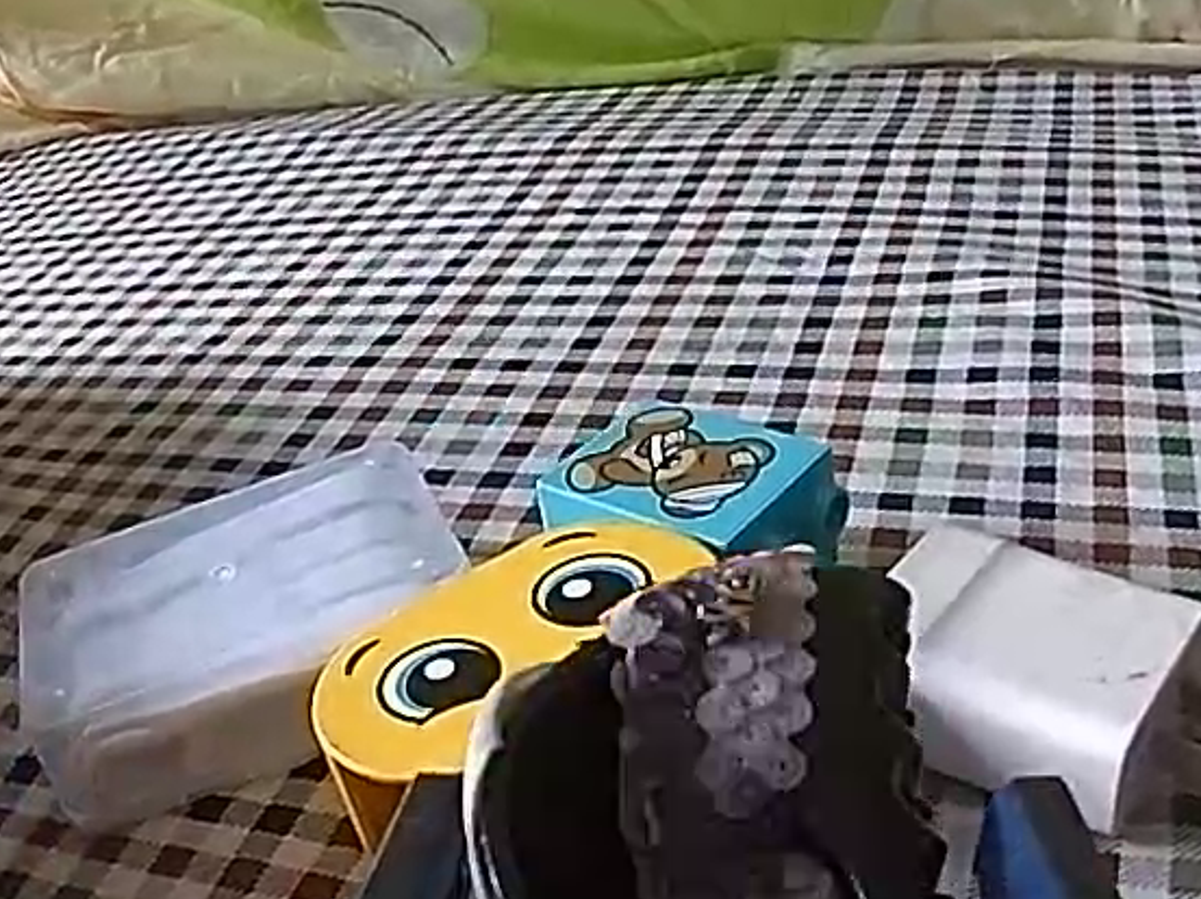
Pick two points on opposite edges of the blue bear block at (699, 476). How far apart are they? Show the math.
Real span ≈ 4.6 cm
Opposite edges: (566, 456), (843, 499)
Apparent span = √((843 − 566)² + (499 − 456)²) = 280 px
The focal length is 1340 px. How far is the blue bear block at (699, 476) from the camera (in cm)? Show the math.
Distance from the camera = focal length × real span / apparent span = 1340 × 4.6 / 280 = 22.0 cm
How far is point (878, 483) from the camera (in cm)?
26.0
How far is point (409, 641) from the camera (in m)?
0.181
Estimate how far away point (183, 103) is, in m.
0.537
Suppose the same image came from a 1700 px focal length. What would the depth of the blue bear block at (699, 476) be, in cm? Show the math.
Distance from the camera = focal length × real span / apparent span = 1700 × 4.6 / 280 = 27.9 cm
